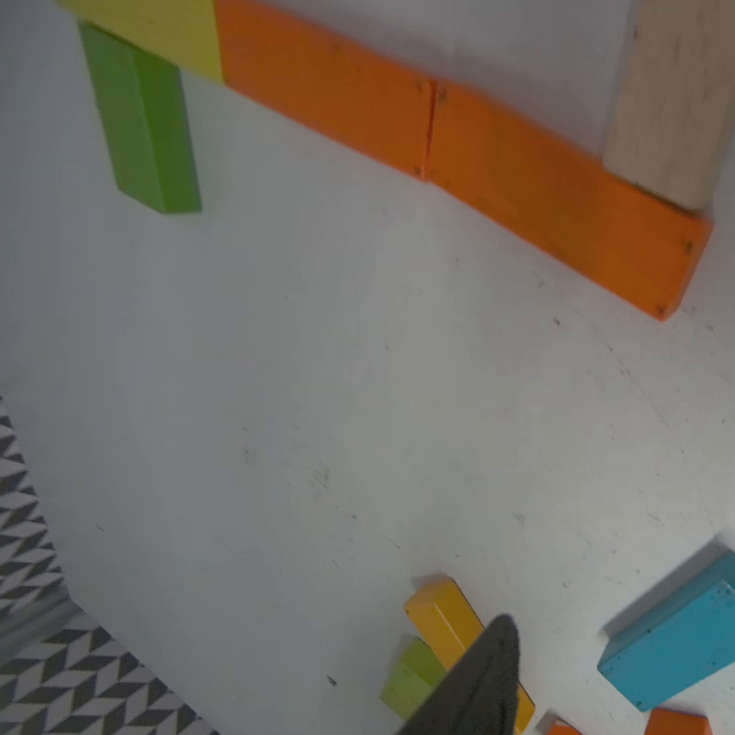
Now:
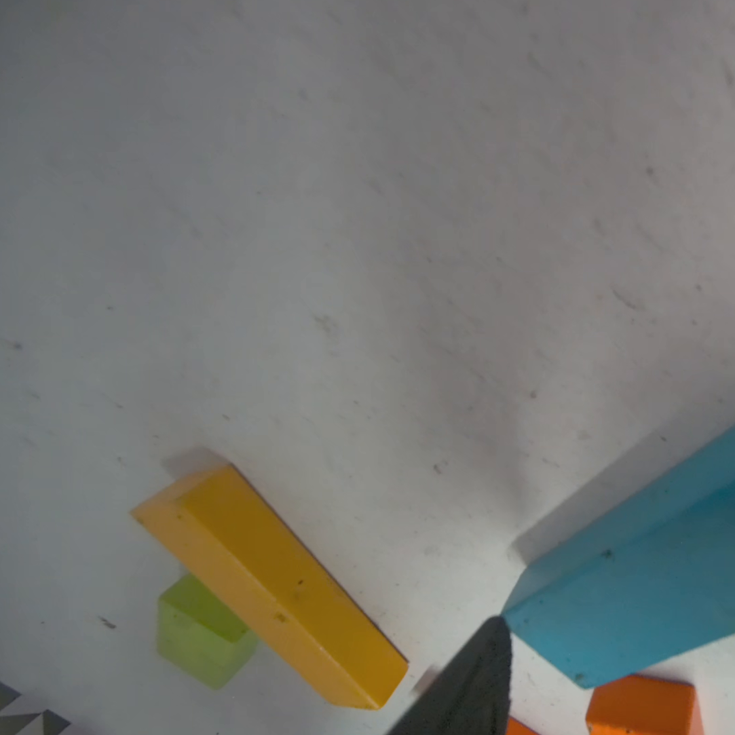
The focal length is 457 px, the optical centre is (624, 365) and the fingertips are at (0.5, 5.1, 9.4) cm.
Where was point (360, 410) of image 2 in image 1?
[529, 555]
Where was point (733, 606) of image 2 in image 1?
[708, 658]
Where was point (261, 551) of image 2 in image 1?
[466, 630]
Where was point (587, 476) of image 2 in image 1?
[640, 592]
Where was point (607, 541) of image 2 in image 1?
[648, 624]
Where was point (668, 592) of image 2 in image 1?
[678, 650]
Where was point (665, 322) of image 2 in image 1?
[669, 526]
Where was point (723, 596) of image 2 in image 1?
[702, 653]
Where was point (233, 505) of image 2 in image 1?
[455, 603]
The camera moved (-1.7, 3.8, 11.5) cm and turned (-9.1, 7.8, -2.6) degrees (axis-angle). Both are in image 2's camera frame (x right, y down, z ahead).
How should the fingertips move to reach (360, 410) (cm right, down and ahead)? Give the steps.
Same point in image 1: (529, 555)
Lens distortion: small
With the camera's turn undone = (529, 555) rotated by (9.1, -7.8, 2.6) degrees = (461, 474)
Disparity in x = 461 - 360 = 101 px
Pixels from centre = 461 - 624 = -163 px
Depth = (focal length · move right - pixels from centre · move ahead) / disparity = (457 · (-1.7) - (-163) · 11.5) / 101 = (-776.9 - (-1874.5)) / 101 = 1097.6 / 101 = 10.9 cm
Right of the camera = (x - centre x) · depth / focal length = (360 - 624) · 10.9 / 457 = -6.3 cm
Down from the camera = (y - centre y) · depth / focal length = (410 - 365) · 10.9 / 457 = 1.1 cm
Offset = (right, down, depth) - fingertips = (-6.3, 1.1, 10.9) - (0.5, 5.1, 9.4) = (-6.8, -4.0, 1.5) cm
Is that point where the fingertips would close? no
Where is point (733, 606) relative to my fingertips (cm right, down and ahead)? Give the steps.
Same point in image 1: (708, 658)
Lens distortion: small
With the camera's turn undone = (708, 658) rotated by (9.1, -7.8, 2.6) degrees = (630, 563)
Disparity in x = 630 - 733 = -103 px
Pixels from centre = 630 - 624 = 6 px
Depth = (focal length · move right - pixels from centre · move ahead) / disparity = (457 · (-1.7) - 6 · 11.5) / (-103) = (-776.9 - 69) / (-103) = -845.9 / (-103) = 8.2 cm
Right of the camera ≈ 1.9 cm
Down from the camera ≈ 4.0 cm
Offset = (right, down, depth) - fingertips = (1.9, 4.0, 8.2) - (0.5, 5.1, 9.4) = (1.4, -1.1, -1.2) cm
Is that point where the fingertips would close? maybe
